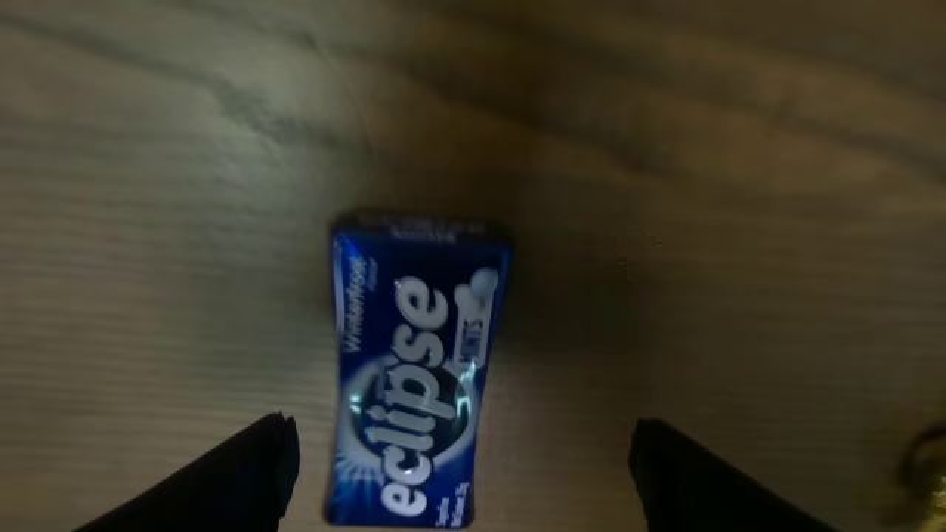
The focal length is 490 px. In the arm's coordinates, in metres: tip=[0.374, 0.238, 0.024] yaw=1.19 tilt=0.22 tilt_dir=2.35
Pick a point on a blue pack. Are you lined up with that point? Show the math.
Blue pack: at (419, 368)
Where the gripper would land: (468, 391)
Error right in the picture ≈ -0.011 m
Error up in the picture ≈ 0.005 m
Picture right, in the arm's axes = (cos(yaw), sin(yaw)) = (cos(1.19), sin(1.19)) = (0.372, 0.928)
Picture up, in the arm's axes = (-sin(yaw), cos(yaw)) = (-0.928, 0.372)
Move = error right × picture right + error up × picture up = -0.011 × (0.372, 0.928) + 0.005 × (-0.928, 0.372) = (-0.009, -0.008) m
Goal = tip + move = (0.374, 0.238) + (-0.009, -0.008) = (0.365, 0.230) m
Distance to move = √((-0.009)² + (-0.008)²) = 0.012 m
Lined up (within 0.02 m)? 0.012 < 0.02, so yes
